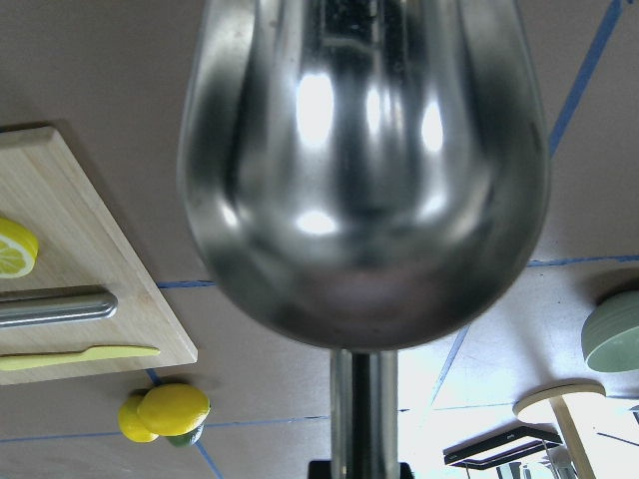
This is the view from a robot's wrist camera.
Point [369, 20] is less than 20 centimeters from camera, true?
Yep.
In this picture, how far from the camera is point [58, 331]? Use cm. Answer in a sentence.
The distance between the lens and point [58, 331] is 47.0 centimeters.
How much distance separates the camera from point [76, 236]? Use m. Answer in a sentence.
From the lens, point [76, 236] is about 0.365 meters away.
